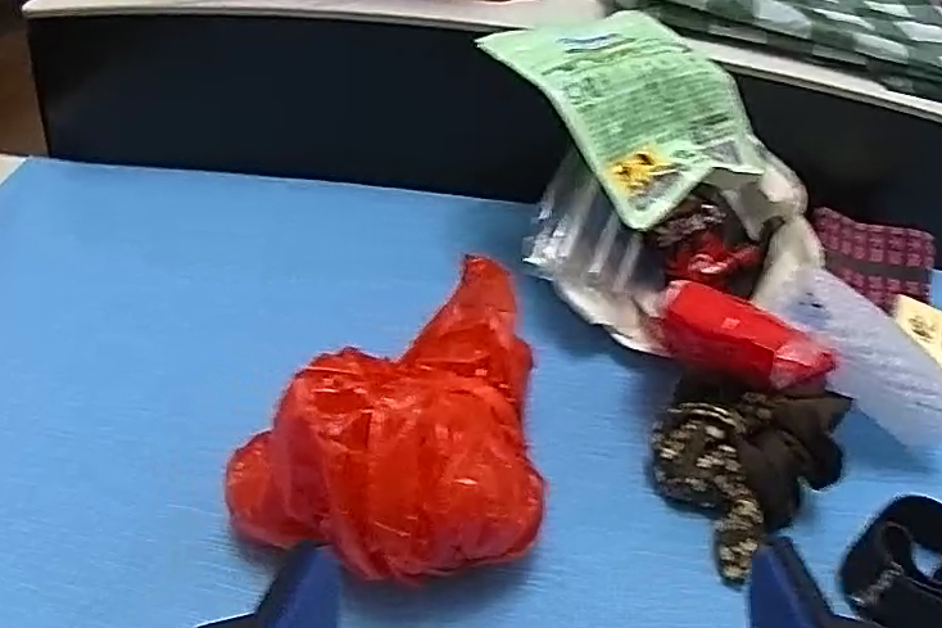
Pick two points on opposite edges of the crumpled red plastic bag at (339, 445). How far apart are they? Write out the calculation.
True span ≈ 10.3 cm
Edges: (226, 473), (526, 400)
Apparent span = √((526 − 226)² + (473 − 400)²) = 309 px
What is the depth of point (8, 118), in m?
1.14
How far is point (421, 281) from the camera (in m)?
0.37
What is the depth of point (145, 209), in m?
0.38
